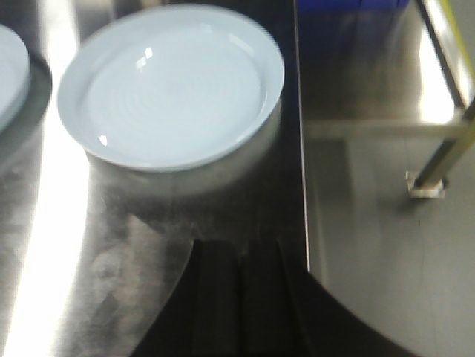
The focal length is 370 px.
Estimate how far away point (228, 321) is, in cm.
7.9
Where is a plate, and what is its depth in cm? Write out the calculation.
Pixel: (174, 85)
Endpoints: (59, 87), (281, 87)
Apparent span = 281 − 59 = 222 px
Actual span ≈ 18.3 cm
Depth = focal length × actual span / apparent span = 370 × 18.3 / 222 = 30.5 cm
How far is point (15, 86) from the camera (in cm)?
33.6
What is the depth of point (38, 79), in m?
0.34
